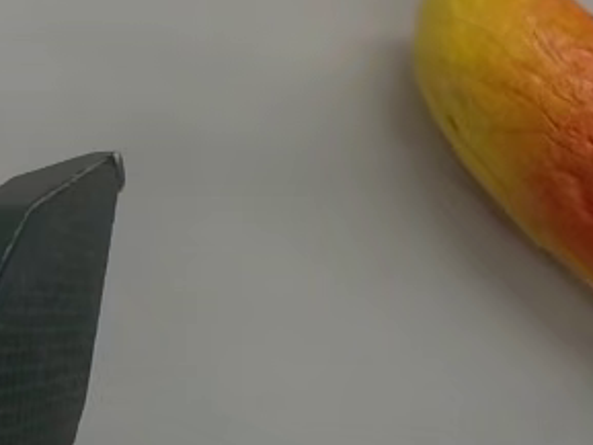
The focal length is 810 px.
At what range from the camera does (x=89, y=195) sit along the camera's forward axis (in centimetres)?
8.9

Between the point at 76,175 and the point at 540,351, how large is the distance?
12.0 centimetres

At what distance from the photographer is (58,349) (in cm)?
7.8

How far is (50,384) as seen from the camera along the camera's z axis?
3.00 inches

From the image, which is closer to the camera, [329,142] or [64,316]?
[64,316]

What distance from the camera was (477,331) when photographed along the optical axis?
0.577 feet

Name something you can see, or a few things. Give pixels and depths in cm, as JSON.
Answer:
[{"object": "mango", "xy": [583, 156], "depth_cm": 16.1}]

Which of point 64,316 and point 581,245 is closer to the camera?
point 64,316

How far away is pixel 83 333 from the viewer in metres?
0.087

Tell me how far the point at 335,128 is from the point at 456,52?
0.114ft

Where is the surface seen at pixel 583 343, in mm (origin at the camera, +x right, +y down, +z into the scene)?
(61, 26, 176)

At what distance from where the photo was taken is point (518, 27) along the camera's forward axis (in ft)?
0.561

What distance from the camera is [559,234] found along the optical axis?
0.552 feet

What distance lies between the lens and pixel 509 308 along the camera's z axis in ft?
0.585

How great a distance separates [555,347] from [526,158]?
41 mm

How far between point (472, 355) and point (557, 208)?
36mm

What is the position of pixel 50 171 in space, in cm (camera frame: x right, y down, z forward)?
(-2.8, -0.6, 9.2)
